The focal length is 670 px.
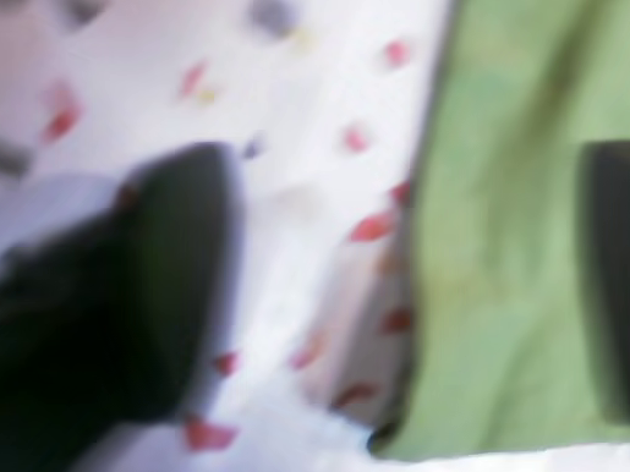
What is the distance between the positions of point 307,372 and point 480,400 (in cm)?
5.3

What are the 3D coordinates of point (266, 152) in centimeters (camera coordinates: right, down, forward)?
(-1.1, -2.0, 16.2)

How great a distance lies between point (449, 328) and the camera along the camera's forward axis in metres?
0.181

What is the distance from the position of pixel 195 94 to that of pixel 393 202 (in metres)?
0.055

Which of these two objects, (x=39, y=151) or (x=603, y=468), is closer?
(x=39, y=151)

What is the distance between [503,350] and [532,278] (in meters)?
0.023

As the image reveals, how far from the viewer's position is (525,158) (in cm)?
18.2

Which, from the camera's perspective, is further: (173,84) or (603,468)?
(603,468)

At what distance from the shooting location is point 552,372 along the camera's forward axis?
0.193m

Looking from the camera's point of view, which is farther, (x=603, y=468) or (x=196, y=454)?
(x=603, y=468)

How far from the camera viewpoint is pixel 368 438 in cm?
17.9

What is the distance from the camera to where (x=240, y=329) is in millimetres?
166

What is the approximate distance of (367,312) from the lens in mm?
175

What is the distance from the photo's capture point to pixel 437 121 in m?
0.172

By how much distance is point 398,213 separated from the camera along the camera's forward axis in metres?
0.174

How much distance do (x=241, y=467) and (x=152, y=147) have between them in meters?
0.080

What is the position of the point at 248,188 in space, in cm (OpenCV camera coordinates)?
(-1.5, -1.1, 16.2)

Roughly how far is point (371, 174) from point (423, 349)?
50 mm

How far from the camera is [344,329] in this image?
0.174 metres

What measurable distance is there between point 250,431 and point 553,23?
0.137 meters

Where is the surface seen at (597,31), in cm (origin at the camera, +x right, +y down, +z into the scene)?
(8.2, -6.0, 18.3)
